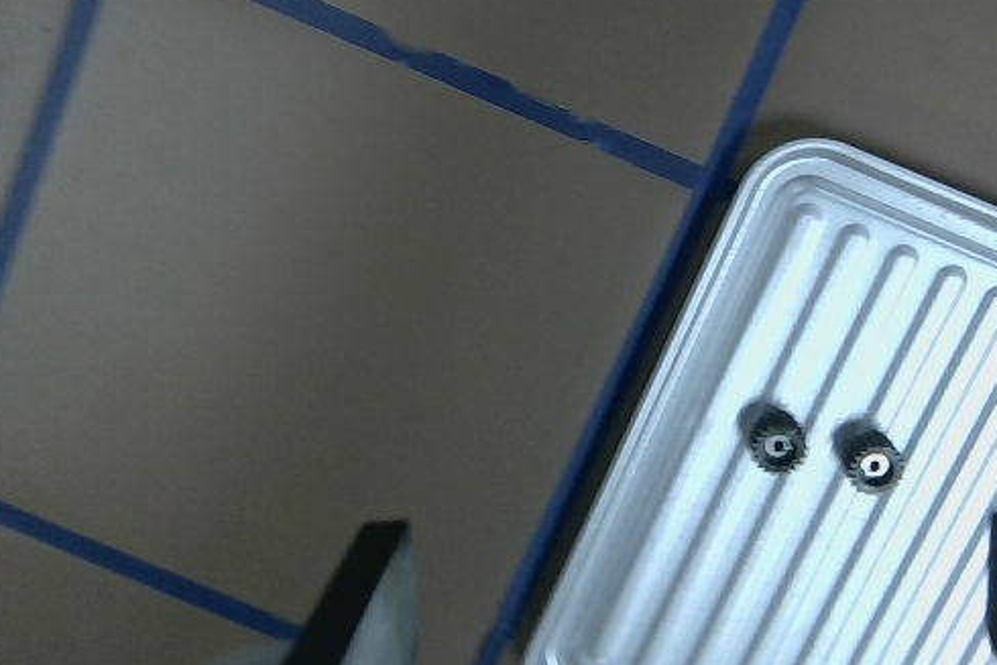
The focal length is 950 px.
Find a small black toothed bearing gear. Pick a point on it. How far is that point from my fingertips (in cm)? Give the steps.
Where the fingertips would meet: at (694, 537), depth ≈ 16.0 cm
Small black toothed bearing gear: at (776, 440), depth ≈ 36.2 cm
Ahead = object depth − fingertip depth = 36.2 − 16.0 = 20.2 cm
Right of the fingertips ≈ 4.6 cm
Down from the fingertips ≈ 3.5 cm
Total distance = √(ahead² + right² + down²) = √(20.2² + 4.6² + 3.5²) = 21.0 cm
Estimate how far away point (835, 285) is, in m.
0.361
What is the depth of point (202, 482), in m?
0.386
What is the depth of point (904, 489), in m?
0.374
